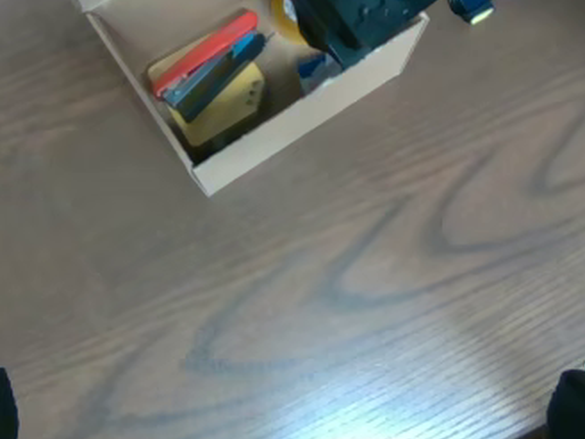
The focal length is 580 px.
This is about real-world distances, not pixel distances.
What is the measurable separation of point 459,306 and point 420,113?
0.16 m

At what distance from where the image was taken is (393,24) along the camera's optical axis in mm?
309

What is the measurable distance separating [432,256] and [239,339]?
0.17 metres

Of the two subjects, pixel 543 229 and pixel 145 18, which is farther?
pixel 543 229

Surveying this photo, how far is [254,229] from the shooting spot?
0.47 m

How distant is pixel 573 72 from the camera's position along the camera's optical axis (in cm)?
49.0

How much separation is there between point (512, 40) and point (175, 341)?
37.6 cm

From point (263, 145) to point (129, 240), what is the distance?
133mm

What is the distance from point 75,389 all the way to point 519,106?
1.392 feet

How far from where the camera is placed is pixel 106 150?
0.47 metres

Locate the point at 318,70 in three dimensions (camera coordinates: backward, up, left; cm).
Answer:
(-47.8, 12.4, -2.1)

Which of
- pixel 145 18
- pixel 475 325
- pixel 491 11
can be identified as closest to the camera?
pixel 145 18

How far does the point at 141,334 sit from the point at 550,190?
347 mm

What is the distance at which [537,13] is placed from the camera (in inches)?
19.58

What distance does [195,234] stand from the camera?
465 millimetres

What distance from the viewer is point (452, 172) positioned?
0.48 metres

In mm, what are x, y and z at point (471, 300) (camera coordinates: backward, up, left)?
(-462, -63, -140)

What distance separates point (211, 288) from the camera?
18.07 inches

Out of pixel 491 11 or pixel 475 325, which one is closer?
pixel 475 325

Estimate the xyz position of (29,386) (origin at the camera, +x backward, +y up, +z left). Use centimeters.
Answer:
(-44.6, -12.9, 20.4)

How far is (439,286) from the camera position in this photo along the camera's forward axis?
463 mm

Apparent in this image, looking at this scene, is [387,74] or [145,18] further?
[387,74]

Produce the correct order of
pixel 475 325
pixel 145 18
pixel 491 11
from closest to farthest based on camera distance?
pixel 145 18
pixel 475 325
pixel 491 11
